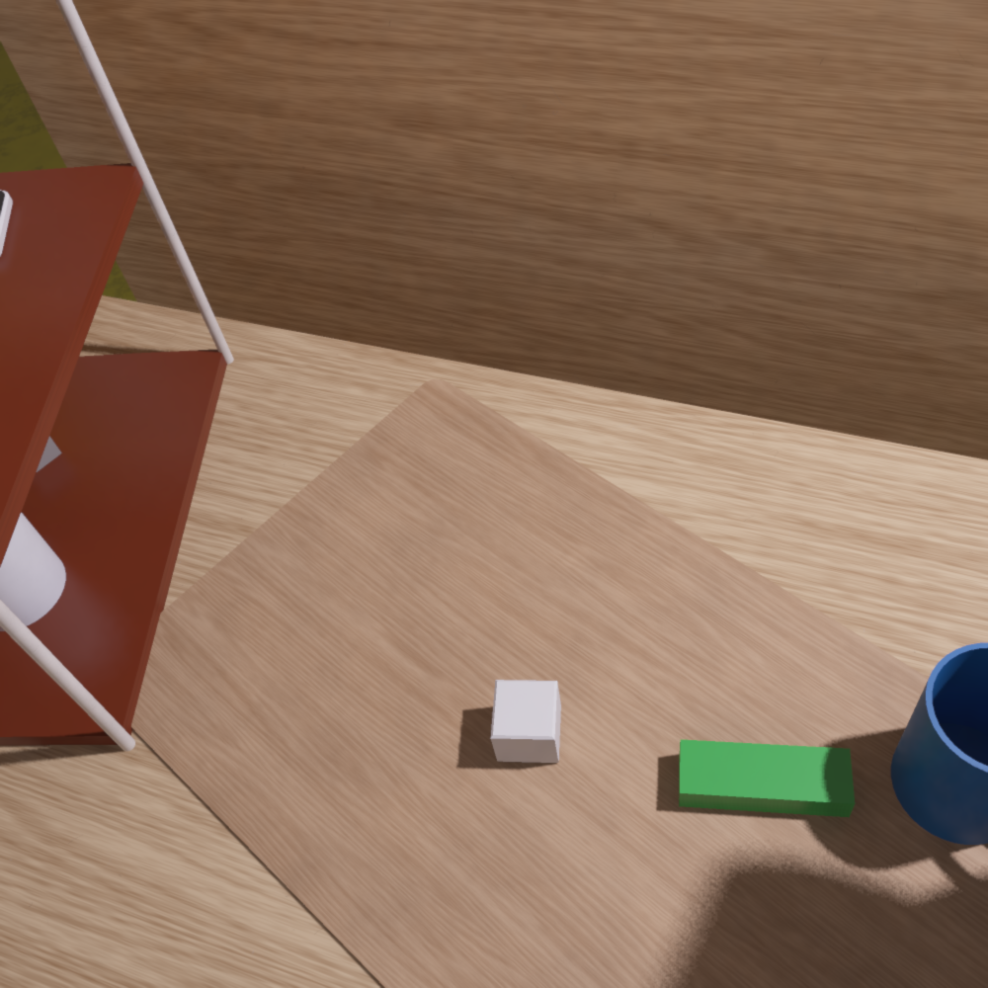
the cube at <526, 721> span across: 4.0 centimetres
the block at <766, 778> measured length: 9.6 centimetres
straight-line distance the block at <766, 778> to the cube at <526, 721>: 14.0 centimetres
